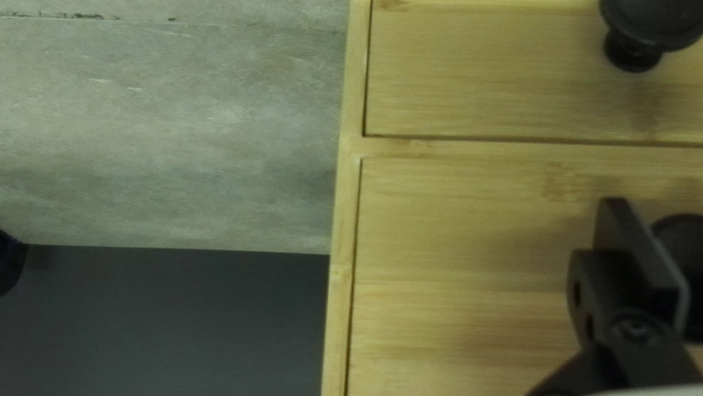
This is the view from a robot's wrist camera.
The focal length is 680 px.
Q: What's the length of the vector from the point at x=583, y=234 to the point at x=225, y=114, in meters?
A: 0.228
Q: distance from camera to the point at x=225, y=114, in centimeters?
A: 36.1
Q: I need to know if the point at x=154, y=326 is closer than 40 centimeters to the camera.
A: No
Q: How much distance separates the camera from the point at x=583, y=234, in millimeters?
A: 177
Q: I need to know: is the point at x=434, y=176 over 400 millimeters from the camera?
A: No
